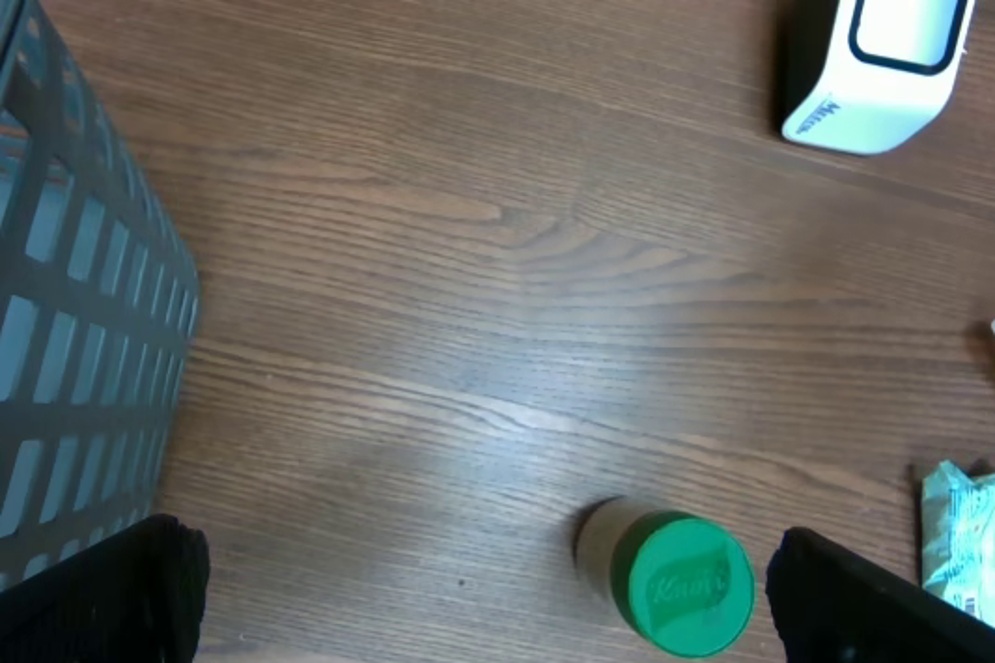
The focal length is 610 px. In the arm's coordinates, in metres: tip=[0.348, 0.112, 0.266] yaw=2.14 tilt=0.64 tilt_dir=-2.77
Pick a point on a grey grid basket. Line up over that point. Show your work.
Grey grid basket: at (12, 374)
Spot straight below the gripper: (409, 468)
Error right in the image ≈ -0.107 m
Error up in the image ≈ 0.032 m
Image right, in the arm's axes = (cos(yaw), sin(yaw)) = (cos(2.14), sin(2.14)) = (-0.539, 0.842)
Image up, in the arm's axes = (-sin(yaw), cos(yaw)) = (-0.842, -0.539)
Move = error right * image right + error up * image up = -0.107 * (-0.539, 0.842) + 0.032 * (-0.842, -0.539) = (0.031, -0.107) m
Target = tip + move = (0.348, 0.112) + (0.031, -0.107) = (0.379, 0.005) m
Length of the move = sqrt(0.031^2 + (-0.107)^2) = 0.111 m
Lined up before moving (within 0.02 m)? 0.111 >= 0.02, so no
